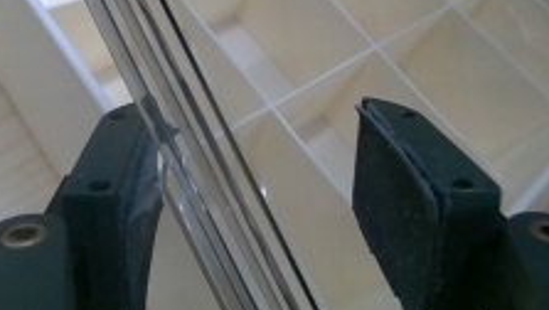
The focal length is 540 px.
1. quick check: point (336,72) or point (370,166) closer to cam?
point (370,166)
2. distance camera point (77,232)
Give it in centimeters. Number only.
7.0
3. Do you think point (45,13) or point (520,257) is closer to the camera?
point (520,257)
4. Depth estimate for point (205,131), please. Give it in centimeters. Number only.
8.2
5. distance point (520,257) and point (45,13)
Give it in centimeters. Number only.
9.8
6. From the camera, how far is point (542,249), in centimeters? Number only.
7.0
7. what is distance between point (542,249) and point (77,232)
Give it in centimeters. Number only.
5.8
